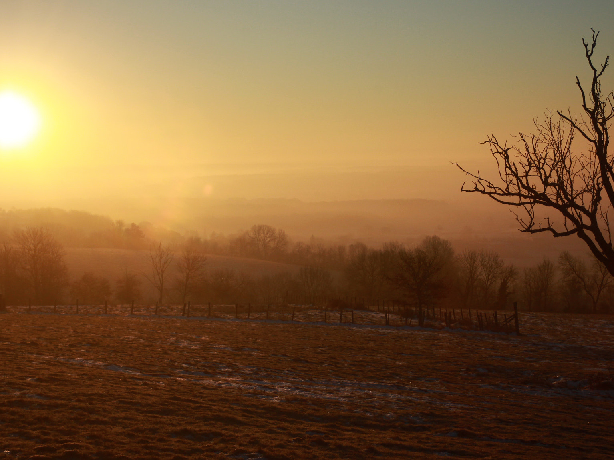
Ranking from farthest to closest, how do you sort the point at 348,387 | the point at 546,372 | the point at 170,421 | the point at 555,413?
the point at 546,372, the point at 348,387, the point at 555,413, the point at 170,421

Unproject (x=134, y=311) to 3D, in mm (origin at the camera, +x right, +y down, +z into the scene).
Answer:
(-17402, 8345, 51204)

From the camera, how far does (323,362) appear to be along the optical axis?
710 inches

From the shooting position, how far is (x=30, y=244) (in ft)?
257

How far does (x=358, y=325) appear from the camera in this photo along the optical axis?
39.2m

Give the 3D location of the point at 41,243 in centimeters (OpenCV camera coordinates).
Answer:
(-4011, 208, 7777)

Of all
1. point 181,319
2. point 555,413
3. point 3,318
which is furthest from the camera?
point 181,319

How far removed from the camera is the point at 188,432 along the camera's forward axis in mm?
8130

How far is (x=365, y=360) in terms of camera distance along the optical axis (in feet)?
63.2

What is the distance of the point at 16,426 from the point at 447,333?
3090 centimetres

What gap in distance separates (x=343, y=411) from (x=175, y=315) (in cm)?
3744

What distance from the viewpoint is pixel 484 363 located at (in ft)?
64.2

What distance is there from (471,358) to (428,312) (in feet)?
96.5

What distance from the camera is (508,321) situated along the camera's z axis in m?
38.9

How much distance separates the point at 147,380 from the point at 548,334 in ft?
114

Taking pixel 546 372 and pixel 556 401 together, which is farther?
pixel 546 372

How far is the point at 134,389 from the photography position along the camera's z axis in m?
11.1

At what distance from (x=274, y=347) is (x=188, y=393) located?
10919 millimetres

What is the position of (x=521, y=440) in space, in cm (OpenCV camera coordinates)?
(383, 376, 843)

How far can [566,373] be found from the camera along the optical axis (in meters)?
17.4

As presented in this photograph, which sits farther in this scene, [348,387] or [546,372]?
[546,372]

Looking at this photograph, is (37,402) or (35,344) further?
(35,344)

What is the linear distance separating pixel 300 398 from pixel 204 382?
9.90 feet
